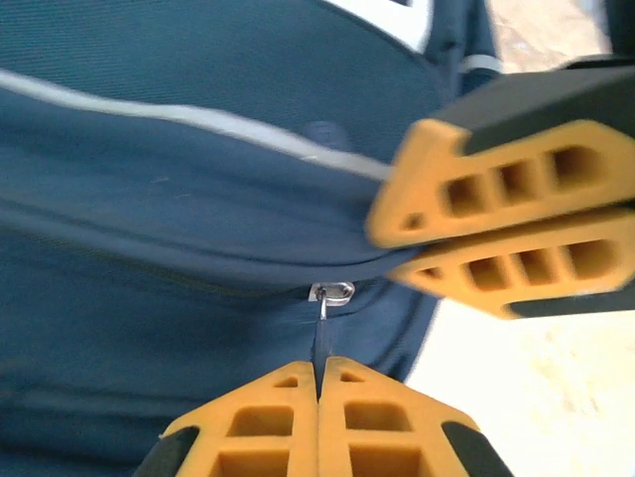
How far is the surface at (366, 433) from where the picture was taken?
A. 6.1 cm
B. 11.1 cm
A
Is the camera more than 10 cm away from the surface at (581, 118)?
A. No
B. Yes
A
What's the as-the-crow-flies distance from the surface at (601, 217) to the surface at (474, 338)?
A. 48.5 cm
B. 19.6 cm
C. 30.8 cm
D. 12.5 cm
B
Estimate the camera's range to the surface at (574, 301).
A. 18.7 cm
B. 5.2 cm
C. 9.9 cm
C
